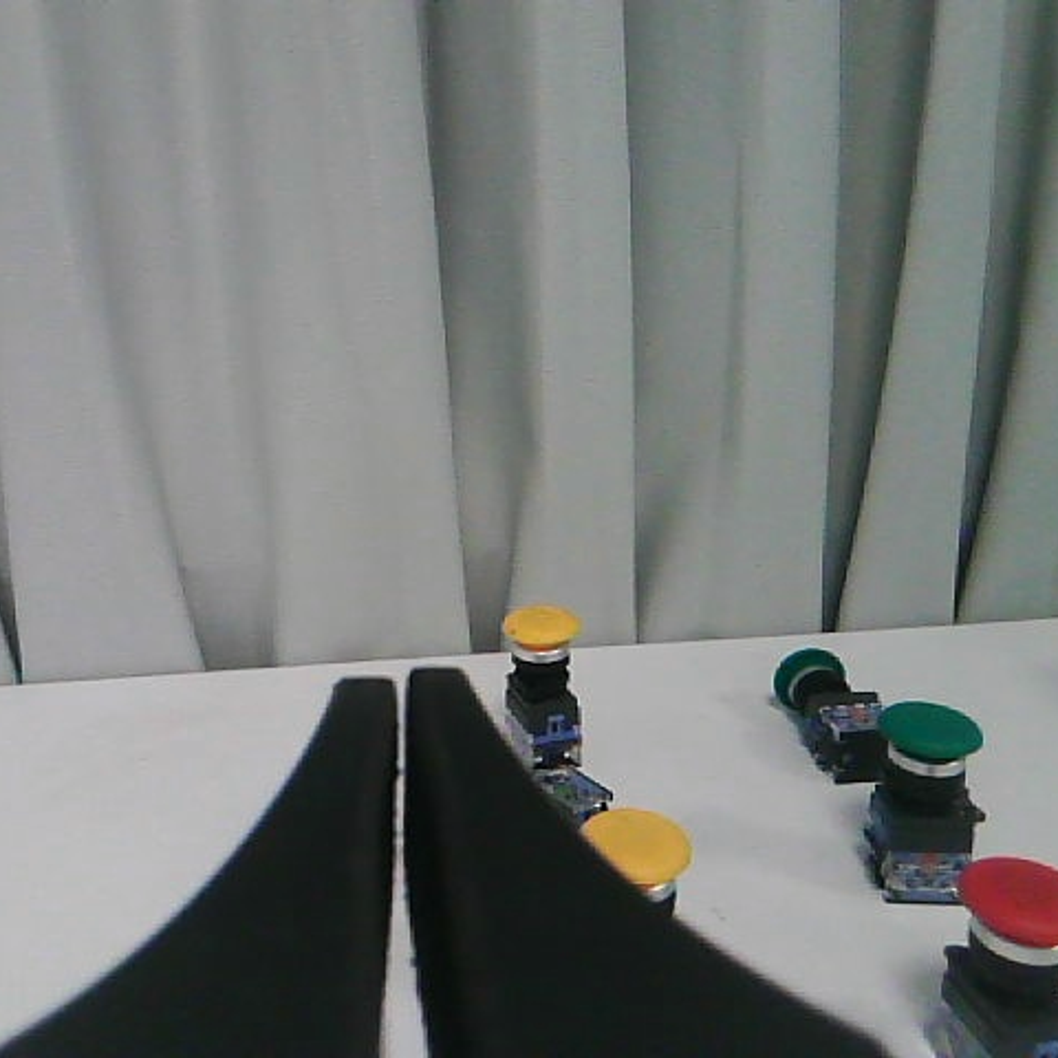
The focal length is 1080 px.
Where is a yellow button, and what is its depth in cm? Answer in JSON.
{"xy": [640, 843], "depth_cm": 36.2}
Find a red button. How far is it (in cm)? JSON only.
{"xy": [1026, 902], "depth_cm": 35.6}
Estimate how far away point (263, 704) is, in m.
0.644
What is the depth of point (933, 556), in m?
0.682
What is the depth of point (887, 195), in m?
0.608
